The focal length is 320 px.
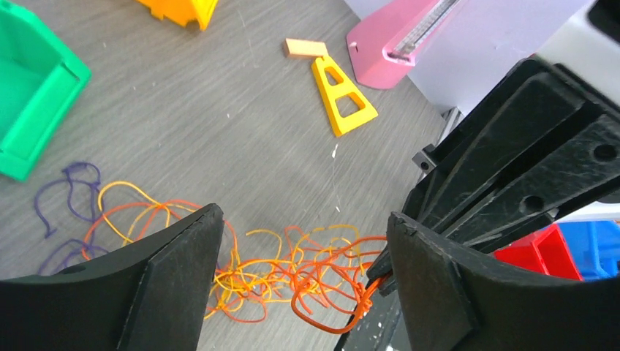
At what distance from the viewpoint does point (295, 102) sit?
46.9cm

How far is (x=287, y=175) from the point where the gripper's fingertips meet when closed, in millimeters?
276

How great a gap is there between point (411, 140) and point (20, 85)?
544mm

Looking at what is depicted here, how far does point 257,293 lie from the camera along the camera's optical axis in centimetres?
35.5

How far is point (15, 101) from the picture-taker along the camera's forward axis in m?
0.290

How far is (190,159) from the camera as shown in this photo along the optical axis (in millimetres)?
361

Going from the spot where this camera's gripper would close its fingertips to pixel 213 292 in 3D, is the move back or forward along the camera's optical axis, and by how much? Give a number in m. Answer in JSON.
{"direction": "forward", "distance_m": 0.182}

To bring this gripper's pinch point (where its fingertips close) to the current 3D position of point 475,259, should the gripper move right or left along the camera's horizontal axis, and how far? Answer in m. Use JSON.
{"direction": "right", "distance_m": 0.048}

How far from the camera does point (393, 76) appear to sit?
0.554 meters

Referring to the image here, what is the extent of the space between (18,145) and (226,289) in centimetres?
22.3

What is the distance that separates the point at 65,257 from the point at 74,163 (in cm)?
8.8

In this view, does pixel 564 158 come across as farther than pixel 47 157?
No

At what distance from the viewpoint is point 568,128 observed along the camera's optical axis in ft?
0.447

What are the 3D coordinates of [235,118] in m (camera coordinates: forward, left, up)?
(0.407, 0.097, 0.074)

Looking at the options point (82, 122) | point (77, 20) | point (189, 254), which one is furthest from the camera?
point (77, 20)

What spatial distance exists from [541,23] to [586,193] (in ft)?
1.701

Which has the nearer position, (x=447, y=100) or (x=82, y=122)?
(x=82, y=122)

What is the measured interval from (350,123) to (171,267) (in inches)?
16.89

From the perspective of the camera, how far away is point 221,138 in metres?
0.389

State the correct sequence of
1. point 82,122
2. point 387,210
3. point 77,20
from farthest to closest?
point 387,210
point 77,20
point 82,122

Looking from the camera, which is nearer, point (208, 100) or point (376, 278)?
point (376, 278)

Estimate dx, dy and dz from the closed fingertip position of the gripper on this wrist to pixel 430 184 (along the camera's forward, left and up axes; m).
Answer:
(0.041, -0.076, 0.013)

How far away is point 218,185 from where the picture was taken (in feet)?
1.214

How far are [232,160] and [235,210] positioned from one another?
0.206 feet

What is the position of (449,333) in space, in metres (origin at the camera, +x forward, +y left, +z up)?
(0.082, -0.036, -0.041)

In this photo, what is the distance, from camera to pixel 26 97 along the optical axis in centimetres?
29.5

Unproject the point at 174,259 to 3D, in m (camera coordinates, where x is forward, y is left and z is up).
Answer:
(0.095, 0.041, -0.025)
